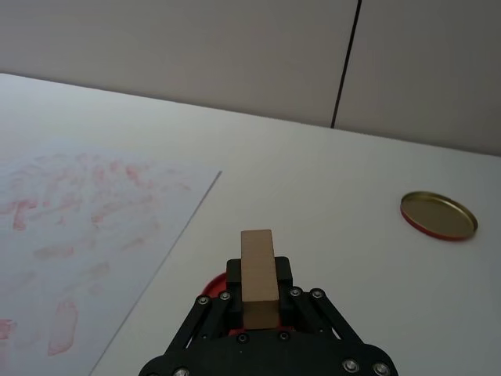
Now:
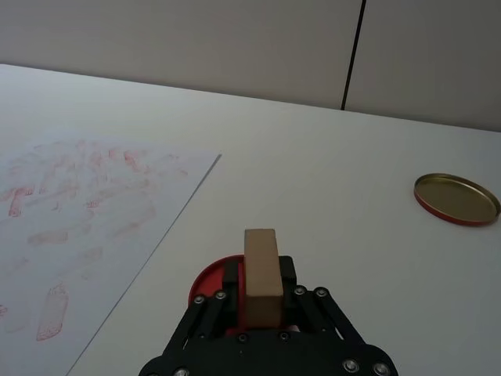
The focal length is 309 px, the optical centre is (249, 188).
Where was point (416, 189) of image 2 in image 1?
[402, 206]
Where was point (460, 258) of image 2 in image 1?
[443, 272]
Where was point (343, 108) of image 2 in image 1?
[333, 126]
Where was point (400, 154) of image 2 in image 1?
[387, 172]
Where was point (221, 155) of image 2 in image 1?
[221, 172]
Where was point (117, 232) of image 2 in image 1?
[123, 246]
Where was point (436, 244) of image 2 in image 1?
[421, 258]
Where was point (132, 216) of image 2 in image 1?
[136, 231]
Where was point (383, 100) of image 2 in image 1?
[371, 120]
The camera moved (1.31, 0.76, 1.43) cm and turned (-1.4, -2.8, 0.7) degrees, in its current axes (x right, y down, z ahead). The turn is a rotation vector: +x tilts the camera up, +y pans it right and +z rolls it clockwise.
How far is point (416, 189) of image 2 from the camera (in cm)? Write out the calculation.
Same point in image 1: (402, 206)
Lens distortion: small
Without the rotation = (402, 206) rotated by (1.4, 2.8, -0.7) degrees = (421, 197)
Parallax in y = 197 - 189 = 8 px, too small to triangulate
Depth by eye ≈ 27.3 cm
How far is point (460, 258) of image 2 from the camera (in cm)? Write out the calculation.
Same point in image 1: (443, 272)
Lens distortion: small
Without the rotation = (443, 272) rotated by (1.4, 2.8, -0.7) degrees = (464, 264)
Parallax in y = 264 - 258 = 6 px, too small to triangulate
Depth by eye ≈ 22.2 cm
